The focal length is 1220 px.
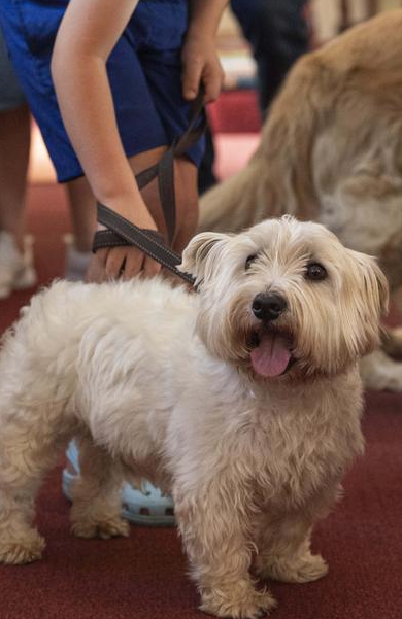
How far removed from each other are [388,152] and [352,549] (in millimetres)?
967

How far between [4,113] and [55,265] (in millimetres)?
527

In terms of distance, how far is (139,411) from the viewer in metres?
1.67

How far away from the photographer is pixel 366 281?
1517 mm

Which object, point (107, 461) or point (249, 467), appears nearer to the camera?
point (249, 467)

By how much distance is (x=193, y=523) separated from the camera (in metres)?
1.60

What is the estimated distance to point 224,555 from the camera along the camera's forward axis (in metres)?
1.61

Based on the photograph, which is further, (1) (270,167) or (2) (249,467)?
(1) (270,167)

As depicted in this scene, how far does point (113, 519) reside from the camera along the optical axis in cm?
192

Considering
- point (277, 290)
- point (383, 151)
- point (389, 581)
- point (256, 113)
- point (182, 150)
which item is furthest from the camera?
point (256, 113)

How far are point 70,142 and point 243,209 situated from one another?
784mm

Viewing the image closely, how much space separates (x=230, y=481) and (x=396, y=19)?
1420 mm

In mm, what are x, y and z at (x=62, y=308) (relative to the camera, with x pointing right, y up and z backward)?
(-201, 2, -1763)

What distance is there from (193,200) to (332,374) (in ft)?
2.36

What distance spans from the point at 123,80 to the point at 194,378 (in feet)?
1.96

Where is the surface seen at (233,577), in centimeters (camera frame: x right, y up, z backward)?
(4, -35, -163)

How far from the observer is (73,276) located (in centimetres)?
289

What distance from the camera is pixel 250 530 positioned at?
64.3 inches

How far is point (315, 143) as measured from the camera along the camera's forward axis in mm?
2644

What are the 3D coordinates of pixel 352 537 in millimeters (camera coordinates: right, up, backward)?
(235, -353, -1919)

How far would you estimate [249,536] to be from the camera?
5.49 feet

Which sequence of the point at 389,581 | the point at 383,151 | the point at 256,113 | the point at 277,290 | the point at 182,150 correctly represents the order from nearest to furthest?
the point at 277,290, the point at 389,581, the point at 182,150, the point at 383,151, the point at 256,113

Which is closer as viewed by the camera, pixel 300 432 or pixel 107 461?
pixel 300 432
